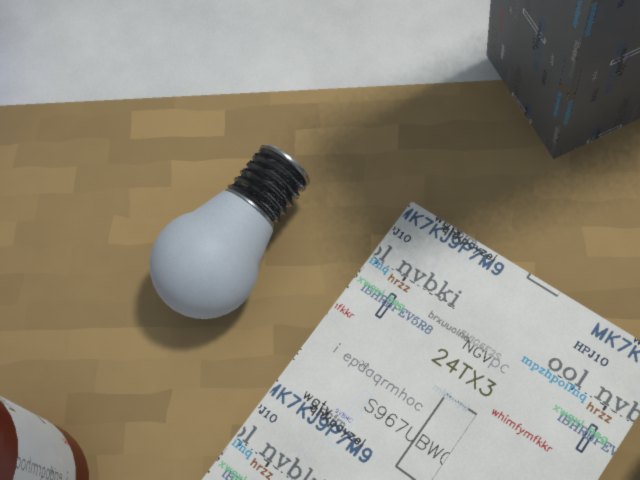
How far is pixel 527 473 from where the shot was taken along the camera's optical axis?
0.336 m

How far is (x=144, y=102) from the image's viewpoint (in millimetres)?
428

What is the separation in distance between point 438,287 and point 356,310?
3.3 centimetres

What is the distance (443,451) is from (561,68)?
0.146 metres

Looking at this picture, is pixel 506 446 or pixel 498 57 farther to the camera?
pixel 498 57

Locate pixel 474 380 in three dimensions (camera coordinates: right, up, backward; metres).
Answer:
(0.058, -0.053, -0.351)

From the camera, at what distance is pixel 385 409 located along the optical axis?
1.150 ft

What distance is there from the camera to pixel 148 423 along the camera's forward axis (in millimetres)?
370

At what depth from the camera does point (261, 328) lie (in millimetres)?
380

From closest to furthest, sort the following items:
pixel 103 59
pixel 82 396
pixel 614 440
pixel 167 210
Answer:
1. pixel 614 440
2. pixel 82 396
3. pixel 167 210
4. pixel 103 59

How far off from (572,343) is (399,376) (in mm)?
66

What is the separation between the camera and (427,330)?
0.360 m

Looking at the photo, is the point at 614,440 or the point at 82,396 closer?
the point at 614,440

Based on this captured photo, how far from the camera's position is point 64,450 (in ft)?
1.135

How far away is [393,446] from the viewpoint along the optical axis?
1.132ft

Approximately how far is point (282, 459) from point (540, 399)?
0.098 metres

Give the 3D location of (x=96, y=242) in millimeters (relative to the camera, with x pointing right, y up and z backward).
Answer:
(-97, -1, -404)

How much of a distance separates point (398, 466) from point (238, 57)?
202mm

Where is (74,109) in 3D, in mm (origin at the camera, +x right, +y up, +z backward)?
(-113, 60, -431)

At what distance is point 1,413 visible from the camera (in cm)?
30.0

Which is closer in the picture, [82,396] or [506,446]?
[506,446]

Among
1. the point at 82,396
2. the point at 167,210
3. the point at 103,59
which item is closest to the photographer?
the point at 82,396

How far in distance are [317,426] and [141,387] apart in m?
0.076
